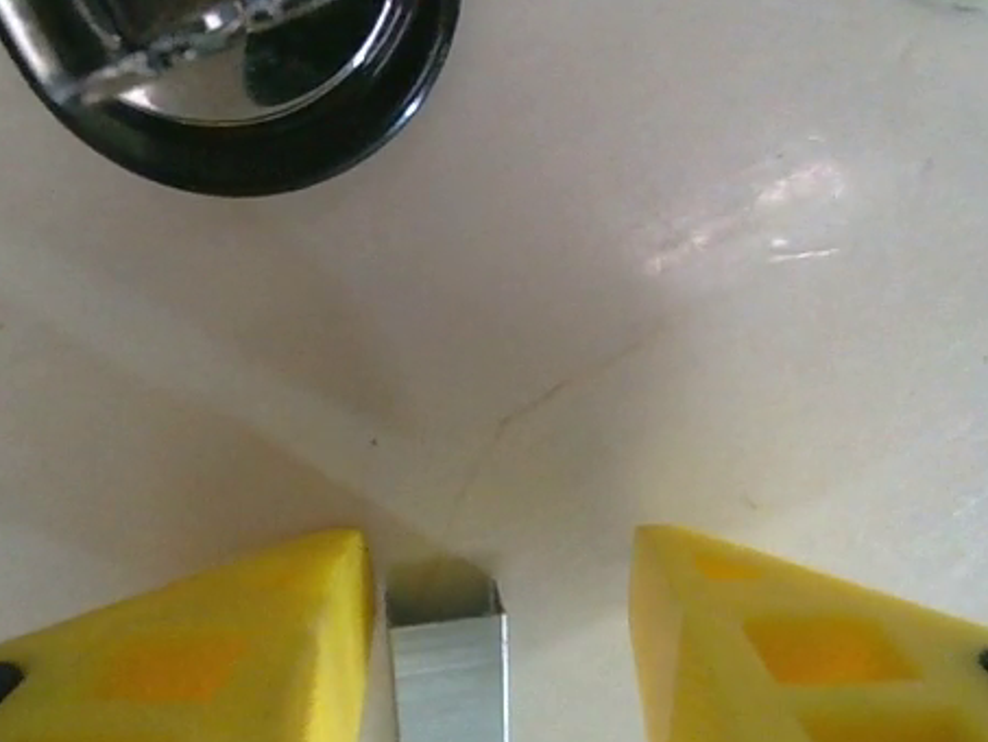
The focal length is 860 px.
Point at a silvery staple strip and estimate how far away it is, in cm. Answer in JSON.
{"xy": [446, 688], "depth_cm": 9.5}
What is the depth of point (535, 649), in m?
0.101
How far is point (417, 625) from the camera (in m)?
0.092
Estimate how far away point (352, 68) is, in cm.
7.1
